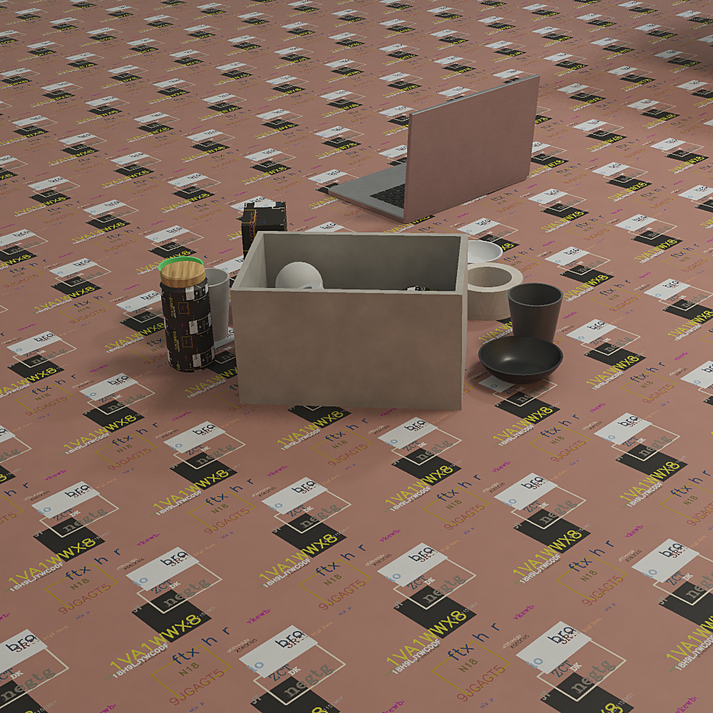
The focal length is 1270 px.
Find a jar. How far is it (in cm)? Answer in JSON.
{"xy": [187, 316], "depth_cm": 176.5}
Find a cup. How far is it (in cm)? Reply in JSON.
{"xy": [535, 309], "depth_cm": 179.3}
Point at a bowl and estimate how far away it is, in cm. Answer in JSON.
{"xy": [520, 358], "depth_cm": 180.3}
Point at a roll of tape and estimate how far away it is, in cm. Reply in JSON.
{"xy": [490, 290], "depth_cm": 190.9}
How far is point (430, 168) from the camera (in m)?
2.251
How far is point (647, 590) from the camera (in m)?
1.353
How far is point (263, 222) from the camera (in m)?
1.872
